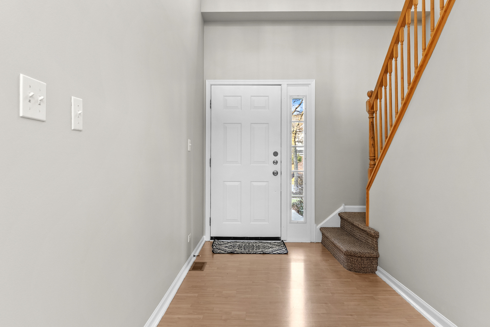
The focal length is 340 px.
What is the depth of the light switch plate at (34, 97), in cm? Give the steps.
Edge pixels: (33, 78), (32, 118)
Real span: about 11.5 cm
Span in the image = sqrt((33 - 32)^2 + (118 - 78)^2) = 40 px
Depth = focal length * real span / span in the image = 340 * 11.5 / 40 = 97.8 cm
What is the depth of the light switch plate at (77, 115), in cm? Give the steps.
Edge pixels: (76, 97), (76, 130)
Real span: about 11.6 cm
Span in the image = 130 - 97 = 33 px
Depth = focal length * real span / span in the image = 340 * 11.6 / 33 = 119.5 cm
